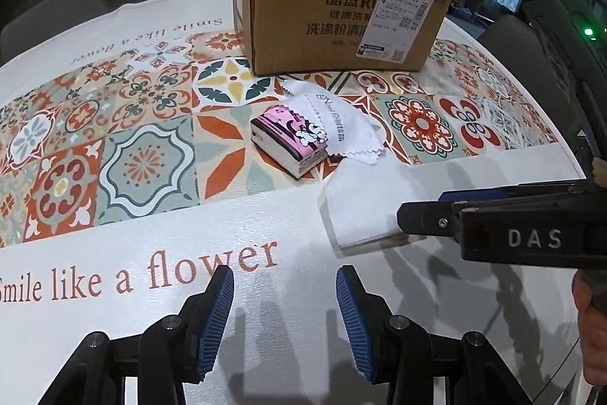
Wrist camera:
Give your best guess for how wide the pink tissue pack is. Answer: 4.0 centimeters.
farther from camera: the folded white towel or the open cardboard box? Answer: The open cardboard box.
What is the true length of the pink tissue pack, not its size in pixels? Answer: 5.8 centimeters.
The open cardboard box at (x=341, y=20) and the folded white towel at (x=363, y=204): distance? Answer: 19.0 centimeters.
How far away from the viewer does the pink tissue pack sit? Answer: 18.5 centimeters.
